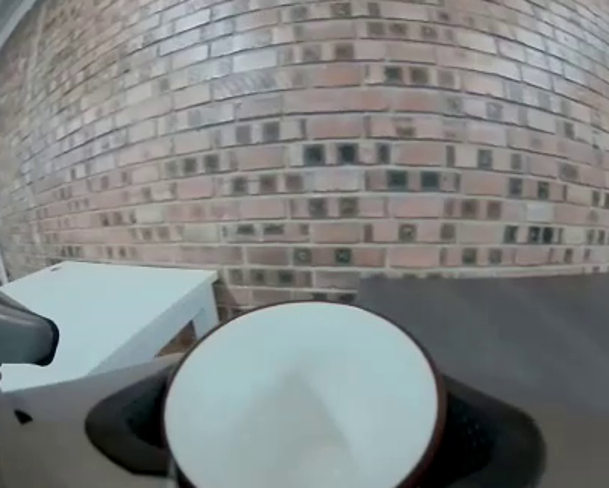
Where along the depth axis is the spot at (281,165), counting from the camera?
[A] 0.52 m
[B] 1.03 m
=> [A] 0.52 m
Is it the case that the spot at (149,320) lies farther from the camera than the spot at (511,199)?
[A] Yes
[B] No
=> [B] No
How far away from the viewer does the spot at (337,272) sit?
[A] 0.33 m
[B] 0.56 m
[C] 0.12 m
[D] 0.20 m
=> [B] 0.56 m
